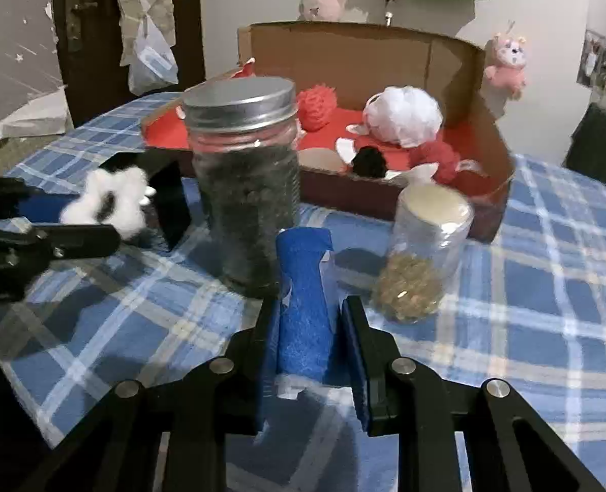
Query: i need the depth for pixel (548, 77)
Result: Around 807 mm.
Query: Can you tell how far pixel (468, 288) is from the camera?
Result: It's roughly 200 mm from the lens.
Query: Which has the lower depth value, pixel (146, 299) or pixel (240, 0)?
Result: Pixel (146, 299) sits closer.
Query: camera to pixel (258, 122) distance pls
Result: Somewhere near 125 mm.
Query: Quick one: depth of pixel (89, 37)?
Result: Around 750 mm.
